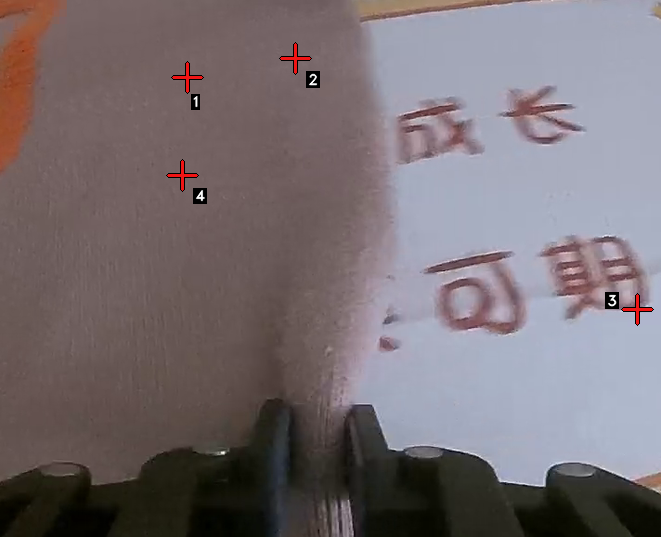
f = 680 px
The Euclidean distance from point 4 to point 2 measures 0.06 m.
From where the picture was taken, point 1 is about 0.24 m away.
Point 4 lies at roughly 0.21 m from the camera.
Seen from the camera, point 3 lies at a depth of 0.18 m.
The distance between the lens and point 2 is 0.23 m.
